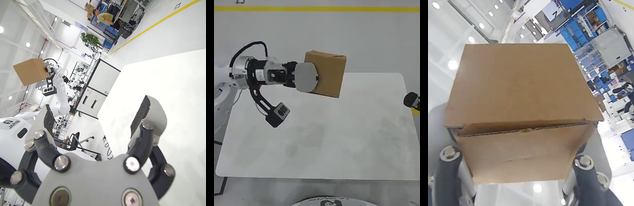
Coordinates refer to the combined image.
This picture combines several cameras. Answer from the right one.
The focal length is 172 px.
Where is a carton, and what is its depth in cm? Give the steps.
Pixel: (519, 108)
Edge pixels: (444, 116), (599, 109)
Span in pixels = √((599 − 444)² + (116 − 109)²) = 155 px
True span ≈ 8.2 cm
Depth = focal length × true span ÷ span in pixels = 172 × 8.2 ÷ 155 = 9.1 cm
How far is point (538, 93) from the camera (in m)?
0.098
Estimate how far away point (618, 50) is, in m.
5.795
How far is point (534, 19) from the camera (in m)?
8.021
